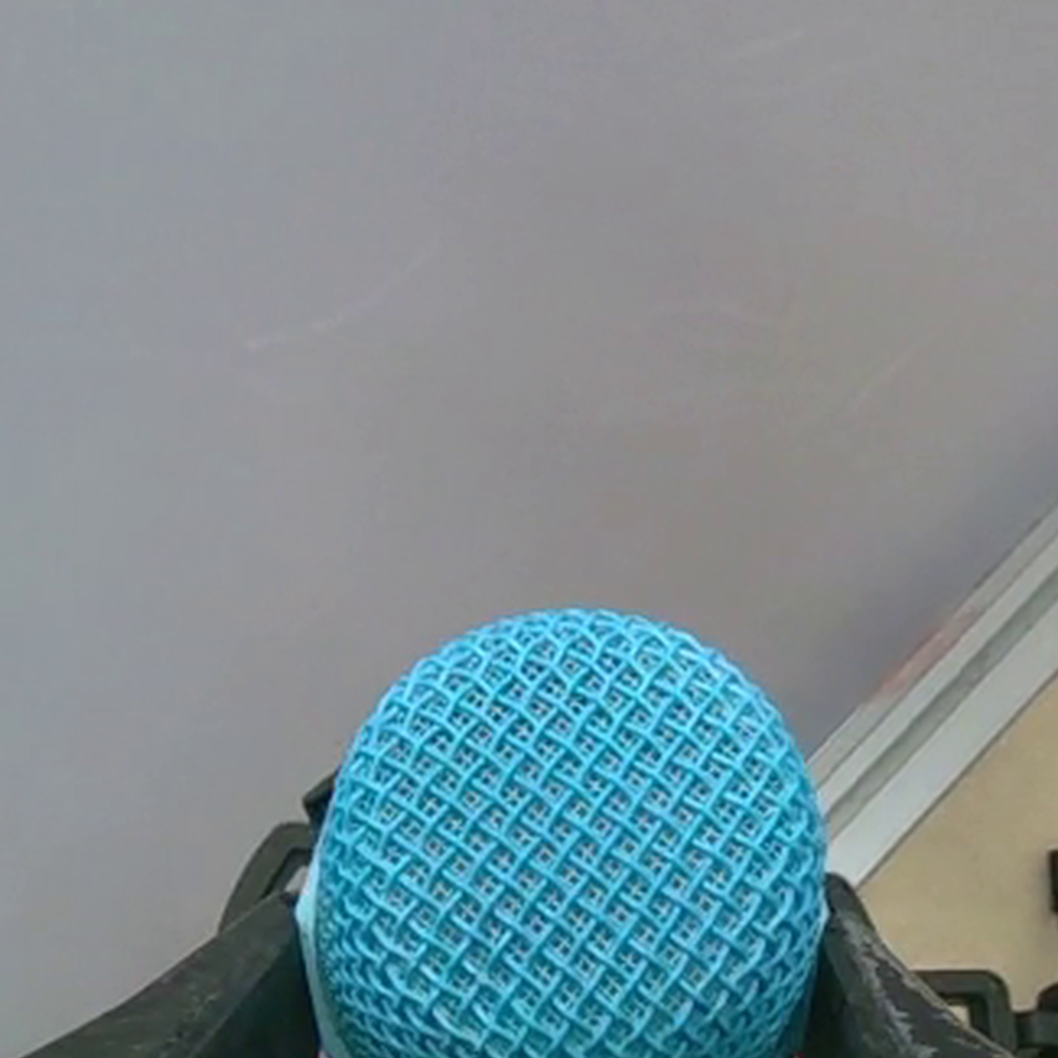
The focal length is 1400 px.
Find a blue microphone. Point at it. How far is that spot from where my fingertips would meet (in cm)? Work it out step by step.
Where the fingertips would meet: at (567, 929), depth ≈ 14.8 cm
Blue microphone: at (558, 906), depth ≈ 10.9 cm
Forward = object depth − fingertip depth = 10.9 − 14.8 = -3.9 cm
Right of the fingertips ≈ 0.1 cm
Down from the fingertips ≈ -0.8 cm
Straight-line distance = √(forward² + right² + down²) = √((-3.9)² + 0.1² + (-0.8)²) = 4.0 cm
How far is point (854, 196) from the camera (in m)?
0.385
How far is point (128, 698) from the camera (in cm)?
31.4
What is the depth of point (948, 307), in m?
0.454
